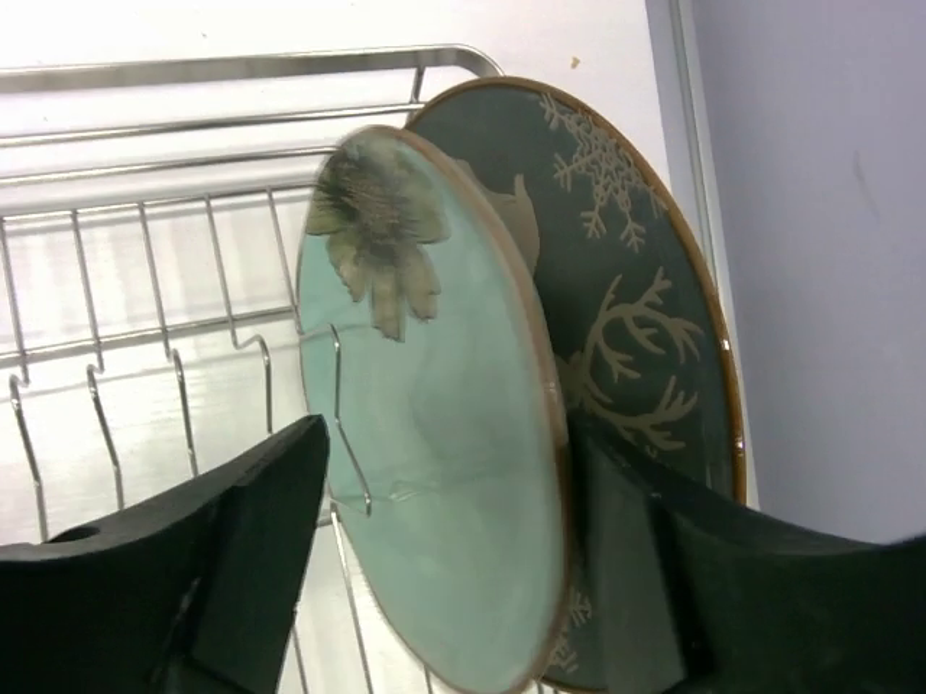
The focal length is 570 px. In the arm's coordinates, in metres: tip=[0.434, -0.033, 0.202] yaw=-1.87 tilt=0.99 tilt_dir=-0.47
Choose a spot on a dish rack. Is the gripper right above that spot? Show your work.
Dish rack: pixel (145, 71)
Going straight down, the gripper lands at: (380, 416)
Error right in the image ≈ -0.093 m
Error up in the image ≈ 0.124 m
Image right, in the arm's axes = (cos(yaw), sin(yaw)) = (cos(-1.87), sin(-1.87)) = (-0.295, -0.956)
Image up, in the arm's axes = (-sin(yaw), cos(yaw)) = (0.956, -0.295)
Move = error right · image right + error up · image up = -0.093 · (-0.295, -0.956) + 0.124 · (0.956, -0.295) = (0.146, 0.052) m
New position = tip + move = (0.434, -0.033) + (0.146, 0.052) = (0.580, 0.019) m
Distance to move = √(0.146² + 0.052²) = 0.155 m
Lined up (within 0.02 m)? 0.155 ≥ 0.02, so no
